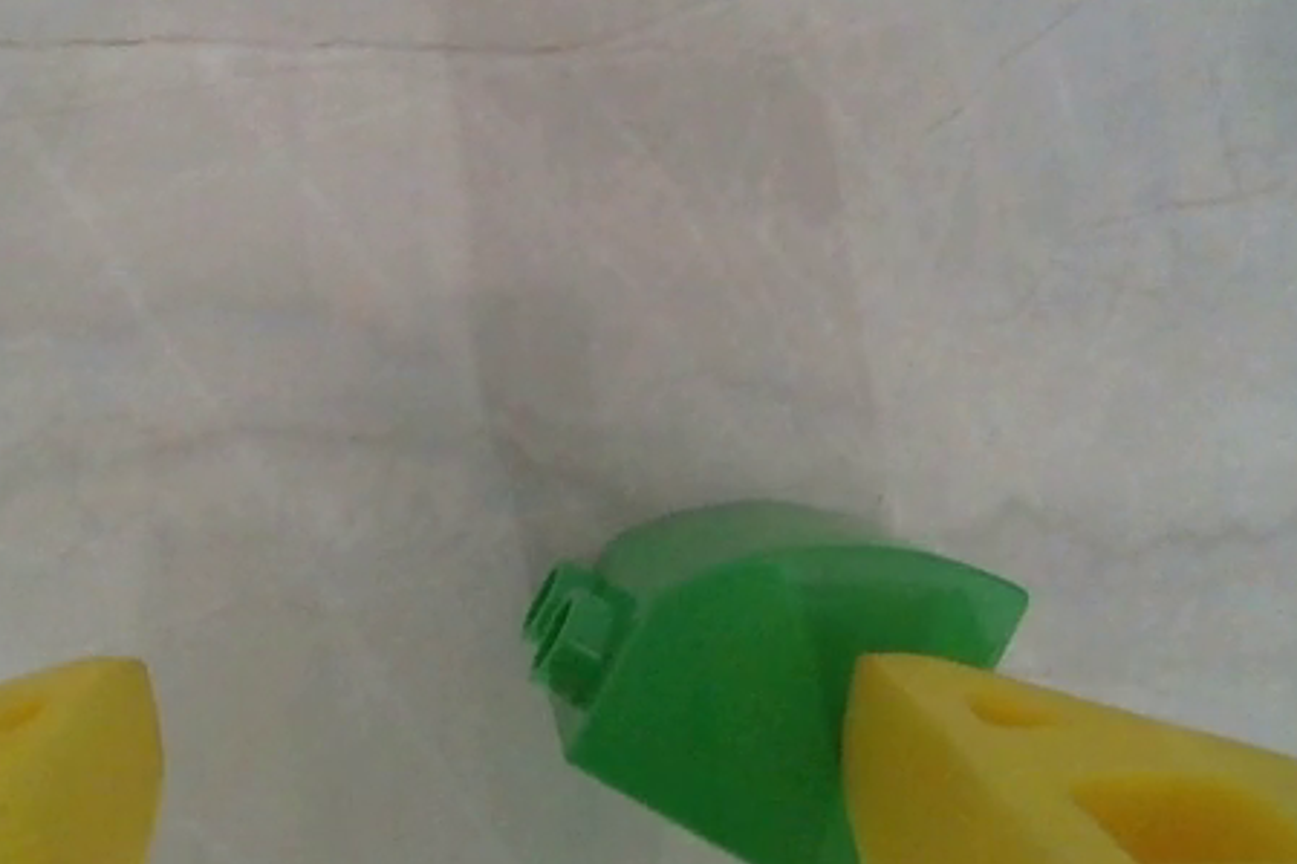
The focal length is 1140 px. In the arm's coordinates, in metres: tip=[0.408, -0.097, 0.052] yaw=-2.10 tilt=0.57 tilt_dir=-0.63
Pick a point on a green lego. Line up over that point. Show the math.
Green lego: pixel (740, 706)
Where the gripper would land: (480, 643)
Error right in the image ≈ 0.020 m
Error up in the image ≈ 0.000 m
Image right, in the arm's axes = (cos(yaw), sin(yaw)) = (cos(-2.10), sin(-2.10)) = (-0.505, -0.863)
Image up, in the arm's axes = (-sin(yaw), cos(yaw)) = (0.863, -0.505)
Move = error right × image right + error up × image up = 0.020 × (-0.505, -0.863) + 0.000 × (0.863, -0.505) = (-0.010, -0.017) m
New position = tip + move = (0.408, -0.097) + (-0.010, -0.017) = (0.398, -0.114) m
Distance to move = √((-0.010)² + (-0.017)²) = 0.01972 m
Lined up already (within 0.02 m)? 0.01972 < 0.02, so yes
